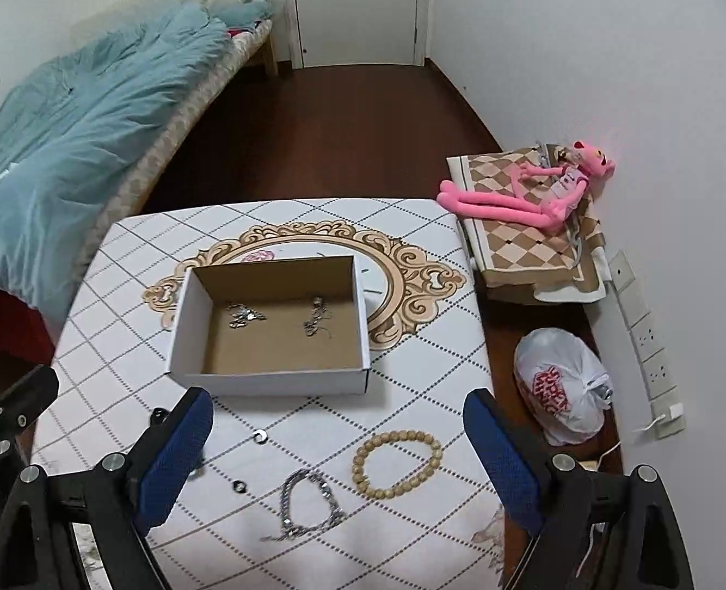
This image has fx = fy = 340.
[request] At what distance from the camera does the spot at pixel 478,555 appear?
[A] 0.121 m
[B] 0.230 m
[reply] [B]
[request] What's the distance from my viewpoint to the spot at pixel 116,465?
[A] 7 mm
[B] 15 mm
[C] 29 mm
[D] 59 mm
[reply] [D]
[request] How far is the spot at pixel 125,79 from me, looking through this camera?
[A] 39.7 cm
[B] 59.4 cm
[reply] [B]
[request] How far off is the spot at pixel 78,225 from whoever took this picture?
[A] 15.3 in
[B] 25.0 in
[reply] [A]
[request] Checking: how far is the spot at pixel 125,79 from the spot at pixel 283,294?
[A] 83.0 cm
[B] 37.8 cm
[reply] [A]
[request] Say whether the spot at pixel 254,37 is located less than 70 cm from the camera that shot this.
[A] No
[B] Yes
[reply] [A]
